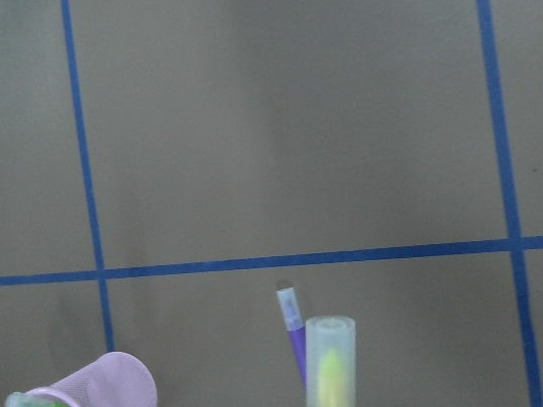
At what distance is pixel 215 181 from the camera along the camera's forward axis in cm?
44.2

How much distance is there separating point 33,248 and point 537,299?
0.494 meters

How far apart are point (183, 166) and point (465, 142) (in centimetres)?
25.6

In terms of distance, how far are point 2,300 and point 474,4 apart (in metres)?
0.563

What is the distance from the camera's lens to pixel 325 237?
411 millimetres

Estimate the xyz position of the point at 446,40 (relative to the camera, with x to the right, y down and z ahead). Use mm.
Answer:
(143, -133, 368)

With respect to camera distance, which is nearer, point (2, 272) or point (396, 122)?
point (396, 122)

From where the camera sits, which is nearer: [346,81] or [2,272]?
[346,81]

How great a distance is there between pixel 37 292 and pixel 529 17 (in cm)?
54.2

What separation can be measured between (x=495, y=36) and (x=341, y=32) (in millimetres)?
124

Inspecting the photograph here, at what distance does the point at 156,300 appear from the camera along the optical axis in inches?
18.51

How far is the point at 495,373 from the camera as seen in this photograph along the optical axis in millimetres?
372

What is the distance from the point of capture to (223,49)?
0.431 meters

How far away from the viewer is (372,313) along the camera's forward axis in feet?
1.317

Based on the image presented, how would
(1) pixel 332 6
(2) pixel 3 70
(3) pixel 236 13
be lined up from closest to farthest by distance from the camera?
(1) pixel 332 6 < (3) pixel 236 13 < (2) pixel 3 70

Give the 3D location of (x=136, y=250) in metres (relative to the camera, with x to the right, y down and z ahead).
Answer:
(-0.136, 0.047, 0.475)

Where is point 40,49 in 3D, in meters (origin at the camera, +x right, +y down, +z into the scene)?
(-0.246, -0.164, 0.499)

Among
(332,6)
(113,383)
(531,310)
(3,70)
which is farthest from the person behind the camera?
(3,70)

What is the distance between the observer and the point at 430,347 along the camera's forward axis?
387 millimetres

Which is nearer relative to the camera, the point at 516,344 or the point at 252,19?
the point at 516,344

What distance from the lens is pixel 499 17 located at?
0.355m

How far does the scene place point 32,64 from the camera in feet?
1.653

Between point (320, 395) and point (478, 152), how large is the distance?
28.6cm
